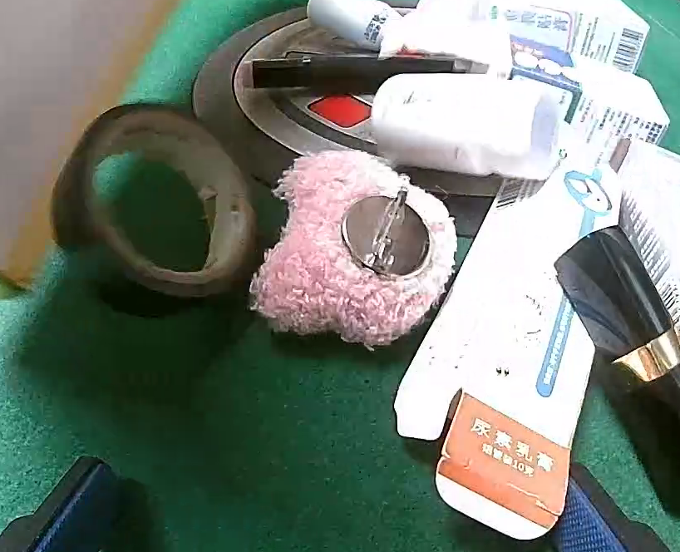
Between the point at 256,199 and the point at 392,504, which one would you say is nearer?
the point at 392,504

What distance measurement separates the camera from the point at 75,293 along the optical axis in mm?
145

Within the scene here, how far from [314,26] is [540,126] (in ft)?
0.57

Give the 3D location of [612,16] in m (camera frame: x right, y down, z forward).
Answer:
(0.140, -0.139, 0.216)

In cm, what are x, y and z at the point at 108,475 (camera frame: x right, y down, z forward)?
(-5.2, 4.4, 10.1)

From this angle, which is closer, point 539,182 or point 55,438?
point 55,438

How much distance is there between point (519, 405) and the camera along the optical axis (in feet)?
0.35

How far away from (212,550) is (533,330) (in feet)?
0.30

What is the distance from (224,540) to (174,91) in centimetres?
20.0

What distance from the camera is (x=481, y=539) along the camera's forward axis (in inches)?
4.03

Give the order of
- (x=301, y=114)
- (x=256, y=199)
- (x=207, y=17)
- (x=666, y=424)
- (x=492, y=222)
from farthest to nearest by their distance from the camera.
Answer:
1. (x=207, y=17)
2. (x=301, y=114)
3. (x=256, y=199)
4. (x=492, y=222)
5. (x=666, y=424)

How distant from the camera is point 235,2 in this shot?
0.31 metres

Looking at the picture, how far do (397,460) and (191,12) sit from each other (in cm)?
30.9

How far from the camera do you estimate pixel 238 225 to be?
0.466 feet

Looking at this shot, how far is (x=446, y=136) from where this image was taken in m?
0.15

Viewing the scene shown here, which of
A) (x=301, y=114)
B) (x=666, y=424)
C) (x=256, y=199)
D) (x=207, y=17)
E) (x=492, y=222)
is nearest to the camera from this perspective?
(x=666, y=424)

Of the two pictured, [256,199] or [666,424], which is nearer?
[666,424]

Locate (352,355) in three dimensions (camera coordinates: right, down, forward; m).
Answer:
(0.003, 0.021, 0.134)

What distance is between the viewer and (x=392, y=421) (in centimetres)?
12.2

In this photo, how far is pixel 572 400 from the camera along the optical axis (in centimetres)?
10.9

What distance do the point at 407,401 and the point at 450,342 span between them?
0.059 ft

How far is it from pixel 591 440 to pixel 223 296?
10.9cm

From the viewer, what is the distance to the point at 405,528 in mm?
104
